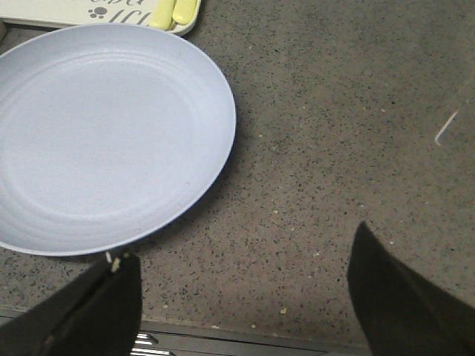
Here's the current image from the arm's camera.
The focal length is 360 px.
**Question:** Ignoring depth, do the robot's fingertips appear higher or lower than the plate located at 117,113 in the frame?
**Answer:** lower

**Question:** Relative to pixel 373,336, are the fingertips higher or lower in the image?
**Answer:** higher

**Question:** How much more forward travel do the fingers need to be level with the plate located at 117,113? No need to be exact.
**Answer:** around 0.23 m

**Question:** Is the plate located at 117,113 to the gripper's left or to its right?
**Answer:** left

